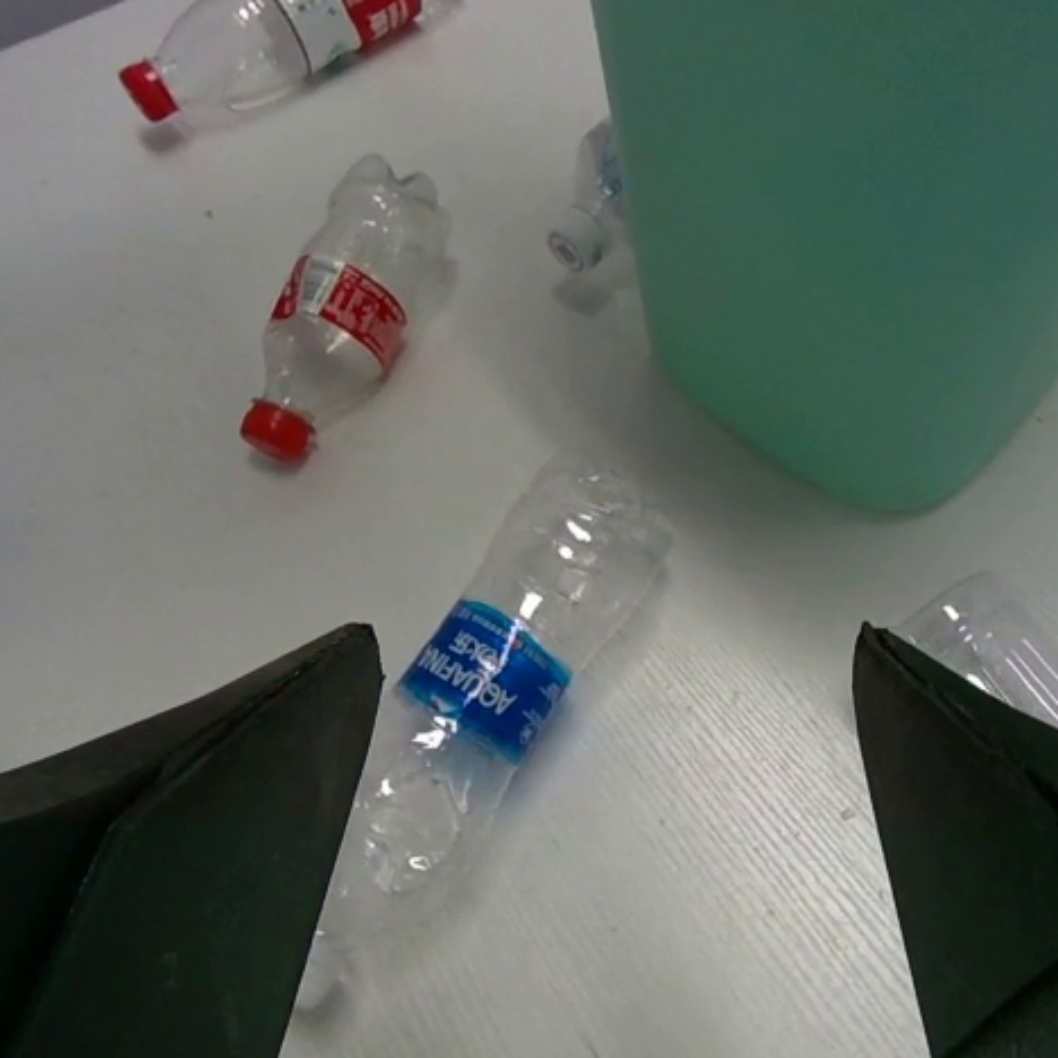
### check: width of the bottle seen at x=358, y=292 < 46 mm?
no

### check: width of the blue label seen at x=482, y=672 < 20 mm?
no

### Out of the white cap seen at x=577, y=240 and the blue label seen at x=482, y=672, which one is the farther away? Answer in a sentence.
It's the white cap.

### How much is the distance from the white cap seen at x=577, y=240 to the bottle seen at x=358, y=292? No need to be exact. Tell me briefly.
Roughly 111 mm in a straight line.

